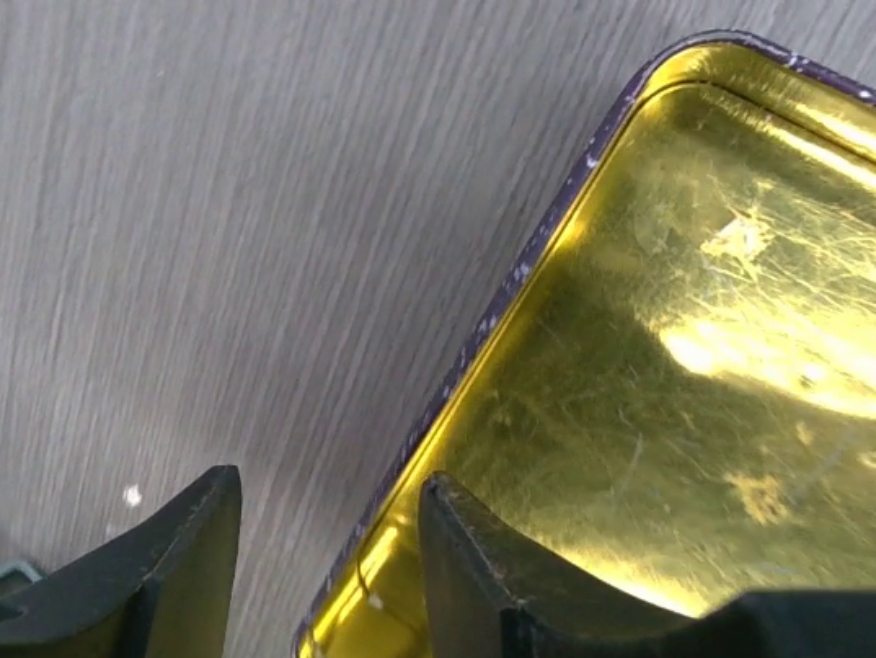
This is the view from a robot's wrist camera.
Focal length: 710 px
Give the horizontal offset in the image from the fingertips to the shiny gold square tin seen at 734,409.
Answer: Right 4.0 inches.
how far forward along the tool axis is the shiny gold square tin seen at 734,409 relative to the finger tips
Answer: About 1.1 inches.
